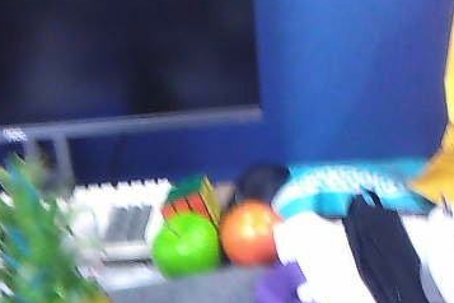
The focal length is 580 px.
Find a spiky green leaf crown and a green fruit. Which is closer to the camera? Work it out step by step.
Spiky green leaf crown: at (26, 223), depth ~ 41.3 cm
Green fruit: at (186, 248), depth ~ 65.3 cm
Depths: 41.3 < 65.3
Answer: spiky green leaf crown
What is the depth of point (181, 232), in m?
0.669
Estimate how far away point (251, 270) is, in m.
0.632
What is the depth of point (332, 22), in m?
0.804
